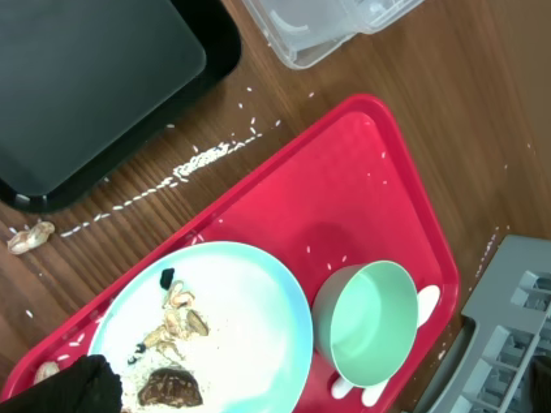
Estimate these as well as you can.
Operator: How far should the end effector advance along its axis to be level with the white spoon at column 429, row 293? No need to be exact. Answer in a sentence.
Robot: It's 34 centimeters.
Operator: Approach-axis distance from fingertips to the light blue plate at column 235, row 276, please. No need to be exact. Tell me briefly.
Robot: 22 centimeters.
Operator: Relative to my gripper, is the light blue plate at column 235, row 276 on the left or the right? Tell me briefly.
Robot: Going by the photo, left.
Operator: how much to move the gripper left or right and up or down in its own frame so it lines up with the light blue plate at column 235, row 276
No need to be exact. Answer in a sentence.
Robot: Move 7 centimeters to the left and 11 centimeters down.
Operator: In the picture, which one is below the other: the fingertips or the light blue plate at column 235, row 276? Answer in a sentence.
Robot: The fingertips appear below the light blue plate at column 235, row 276 in the picture.
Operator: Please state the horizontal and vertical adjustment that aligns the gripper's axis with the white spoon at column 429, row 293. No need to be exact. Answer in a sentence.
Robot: To line the gripper up with the white spoon at column 429, row 293 in its own frame, it should move 13 centimeters to the right and 22 centimeters down.
